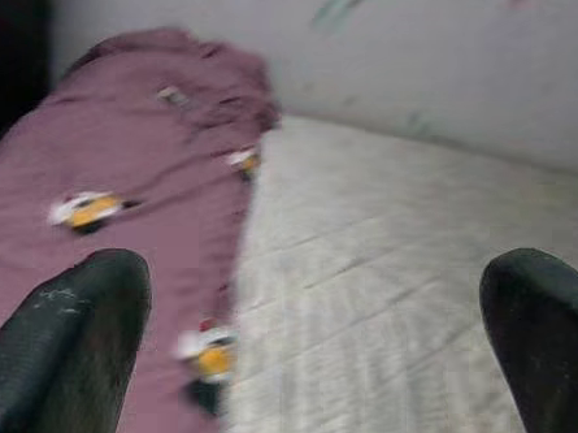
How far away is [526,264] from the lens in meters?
0.092

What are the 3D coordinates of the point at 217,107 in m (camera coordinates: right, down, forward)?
(-0.155, -0.234, 1.161)

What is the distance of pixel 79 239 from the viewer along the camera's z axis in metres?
0.711

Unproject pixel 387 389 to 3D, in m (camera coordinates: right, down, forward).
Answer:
(0.116, 0.203, 0.611)

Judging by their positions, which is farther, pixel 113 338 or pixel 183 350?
pixel 183 350

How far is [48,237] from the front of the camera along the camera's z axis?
0.706m

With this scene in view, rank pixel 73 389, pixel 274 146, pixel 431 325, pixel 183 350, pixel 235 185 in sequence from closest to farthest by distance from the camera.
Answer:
pixel 73 389
pixel 183 350
pixel 431 325
pixel 235 185
pixel 274 146

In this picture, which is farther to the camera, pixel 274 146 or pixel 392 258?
pixel 274 146

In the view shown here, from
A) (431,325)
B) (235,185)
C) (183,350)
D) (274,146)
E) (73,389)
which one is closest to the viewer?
(73,389)

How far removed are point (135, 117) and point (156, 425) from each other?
69.8cm

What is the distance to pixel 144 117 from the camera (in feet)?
3.424

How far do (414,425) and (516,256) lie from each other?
53.5 centimetres

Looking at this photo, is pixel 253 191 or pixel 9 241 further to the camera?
pixel 253 191

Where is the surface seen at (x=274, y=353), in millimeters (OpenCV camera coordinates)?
(-17, 164, 625)

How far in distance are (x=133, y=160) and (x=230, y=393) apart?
0.506 m

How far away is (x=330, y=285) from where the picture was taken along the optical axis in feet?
2.523

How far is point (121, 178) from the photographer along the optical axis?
86.3 cm

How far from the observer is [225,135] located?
1075 mm

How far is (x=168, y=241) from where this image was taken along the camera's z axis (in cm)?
74.3

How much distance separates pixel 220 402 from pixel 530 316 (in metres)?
0.490

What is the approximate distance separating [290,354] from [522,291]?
563 mm

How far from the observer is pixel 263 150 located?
1142 millimetres
